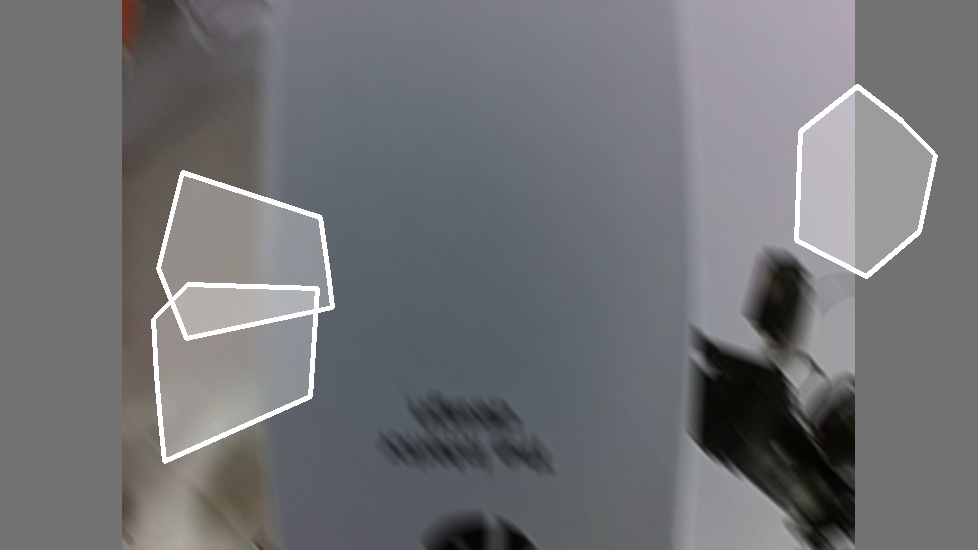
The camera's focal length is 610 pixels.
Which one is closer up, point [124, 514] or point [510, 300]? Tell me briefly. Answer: Should be point [510, 300].
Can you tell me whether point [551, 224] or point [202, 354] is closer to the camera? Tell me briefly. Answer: It looks like point [551, 224] is nearer.
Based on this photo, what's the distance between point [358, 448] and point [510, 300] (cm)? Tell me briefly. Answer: I'd say 1.9 cm.
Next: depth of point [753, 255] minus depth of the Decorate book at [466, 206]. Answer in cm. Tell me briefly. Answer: Roughly 69.5 cm farther from the camera.
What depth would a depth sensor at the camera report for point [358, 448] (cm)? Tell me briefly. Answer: It's roughly 5.2 cm from the lens.
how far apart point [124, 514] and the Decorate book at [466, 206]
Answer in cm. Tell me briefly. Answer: About 20.9 cm.
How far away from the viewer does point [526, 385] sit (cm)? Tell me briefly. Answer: Approximately 5.2 cm.
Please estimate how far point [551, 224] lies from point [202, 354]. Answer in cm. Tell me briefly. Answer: Around 18.4 cm, point to point.
